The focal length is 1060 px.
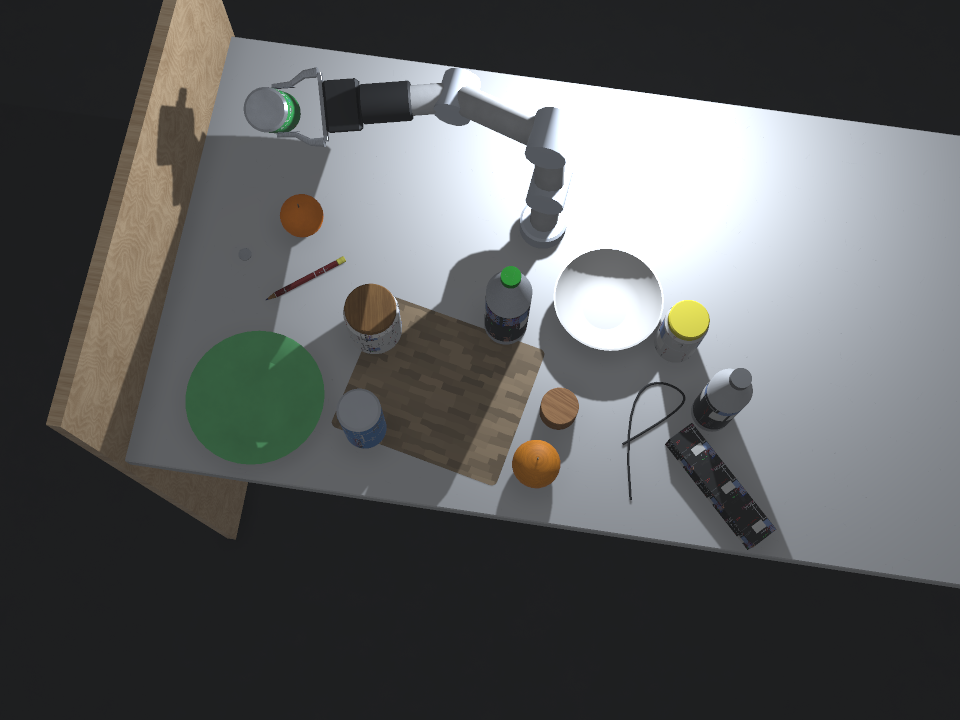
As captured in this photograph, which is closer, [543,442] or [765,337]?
[543,442]

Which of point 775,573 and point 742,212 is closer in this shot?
point 742,212

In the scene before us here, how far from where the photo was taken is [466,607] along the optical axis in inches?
95.41

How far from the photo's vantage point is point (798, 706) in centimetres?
236.9

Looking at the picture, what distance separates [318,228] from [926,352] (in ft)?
3.327

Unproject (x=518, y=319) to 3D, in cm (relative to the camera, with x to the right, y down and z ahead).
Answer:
(5.9, -6.2, 161.2)

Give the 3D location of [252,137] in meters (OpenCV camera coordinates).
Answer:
(-0.392, -0.383, 1.825)

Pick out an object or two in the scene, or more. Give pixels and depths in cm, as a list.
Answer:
- box (720, 486): 161.8 cm
- bowl (608, 298): 174.1 cm

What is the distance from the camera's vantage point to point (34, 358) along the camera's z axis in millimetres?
2585

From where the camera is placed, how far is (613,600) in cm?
243.2

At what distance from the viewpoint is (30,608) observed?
241.0 cm

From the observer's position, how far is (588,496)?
1648mm

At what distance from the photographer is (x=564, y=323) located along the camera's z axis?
5.546 ft

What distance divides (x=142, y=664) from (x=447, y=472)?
113.0cm

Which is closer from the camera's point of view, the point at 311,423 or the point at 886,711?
the point at 311,423

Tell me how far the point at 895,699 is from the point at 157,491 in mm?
1671

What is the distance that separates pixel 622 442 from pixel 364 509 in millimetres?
977

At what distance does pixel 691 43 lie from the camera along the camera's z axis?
2872 mm
